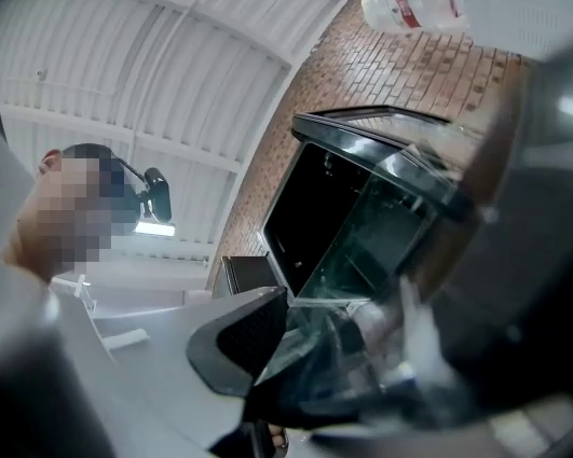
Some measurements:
Input: How far back from the lens is point x=164, y=230 (m)? Number only.
Output: 1.92
Input: In this picture, how far from the camera is point x=263, y=236 (m)? Number only.
Output: 0.53
Input: Find the depth of point x=342, y=154. In m, please. Number only.
Output: 0.29
Input: What's the as-the-crow-flies distance from point x=342, y=154 to point x=404, y=100 (m)? Number only.
Output: 0.64
Input: How far away from the viewer does point x=174, y=259 sit (m)? Number only.
Output: 2.77
Input: is the camera less than 0.3 metres away from point x=404, y=100
Output: no
